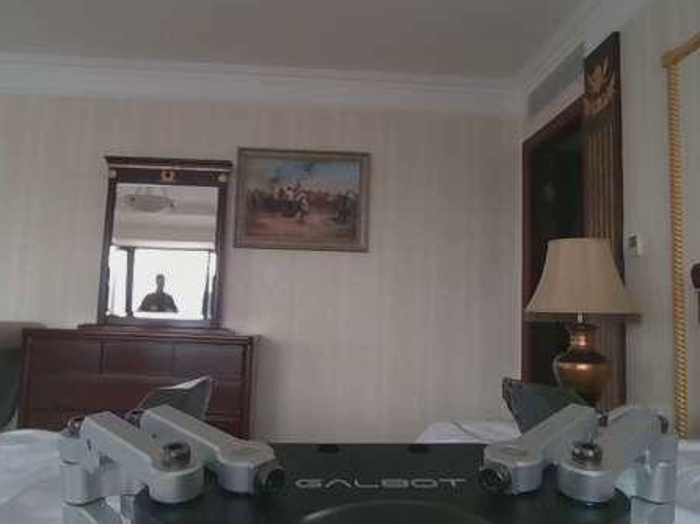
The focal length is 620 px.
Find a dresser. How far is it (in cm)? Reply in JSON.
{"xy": [90, 369], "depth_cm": 307.0}
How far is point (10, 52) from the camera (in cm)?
356.2
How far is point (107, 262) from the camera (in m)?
3.55
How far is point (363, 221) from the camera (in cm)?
369.3
